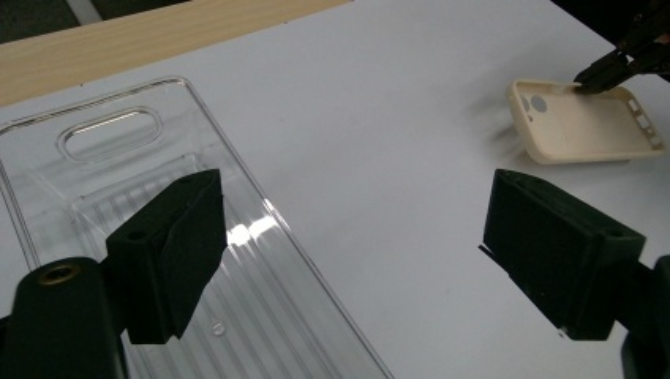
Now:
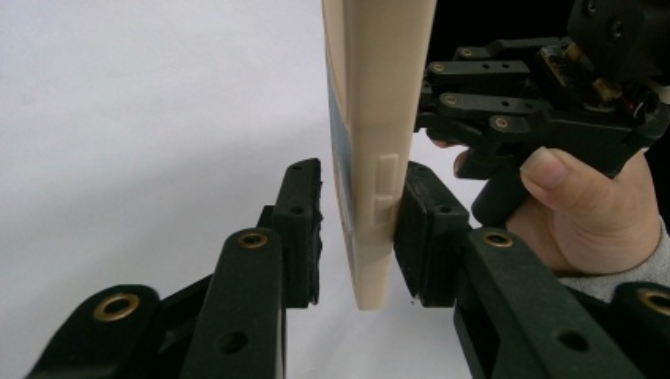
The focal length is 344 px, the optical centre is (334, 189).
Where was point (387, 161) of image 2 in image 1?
moved
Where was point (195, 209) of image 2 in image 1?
[468, 193]
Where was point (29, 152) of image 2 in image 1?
[366, 157]
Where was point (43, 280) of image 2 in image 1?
[397, 240]
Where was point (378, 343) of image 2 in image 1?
hidden
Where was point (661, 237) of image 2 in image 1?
out of view
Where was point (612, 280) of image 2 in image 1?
out of view
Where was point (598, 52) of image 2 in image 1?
out of view
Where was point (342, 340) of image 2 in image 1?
hidden
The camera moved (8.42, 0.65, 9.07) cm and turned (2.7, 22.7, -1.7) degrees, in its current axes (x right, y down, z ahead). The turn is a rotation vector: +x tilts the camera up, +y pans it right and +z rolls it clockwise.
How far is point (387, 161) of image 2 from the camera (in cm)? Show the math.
Same point in image 1: it moved, so can't triangulate
Depth ≈ 8.0 cm
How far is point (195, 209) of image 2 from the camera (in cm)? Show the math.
Same point in image 1: (468, 193)
Lens distortion: small
Without the rotation = (468, 193) rotated by (-2.7, -22.7, 1.7) degrees = (325, 210)
Shift in x = 325 − 195 = 130 px
Pixels from centre = 325 − 334 = -9 px
Depth = (focal length × move right − pixels from centre × move ahead) / shift = (344 × 8.42 − (-9) × 9.07) / 130 = (2896.48 − (-81.63)) / 130 = 2978.11 / 130 = 22.9 cm
